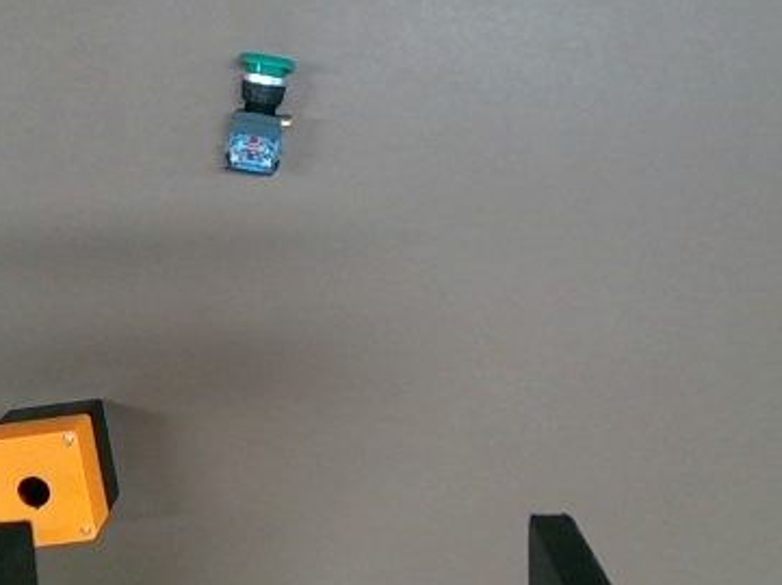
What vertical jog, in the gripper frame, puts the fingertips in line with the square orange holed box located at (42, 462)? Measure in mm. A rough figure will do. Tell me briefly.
It's 140 mm down.
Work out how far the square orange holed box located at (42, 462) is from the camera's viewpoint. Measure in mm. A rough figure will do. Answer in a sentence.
From where the picture was taken, the square orange holed box located at (42, 462) is about 552 mm away.
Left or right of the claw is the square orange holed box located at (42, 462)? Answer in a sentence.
Relative to my fingers, the square orange holed box located at (42, 462) is on my left.
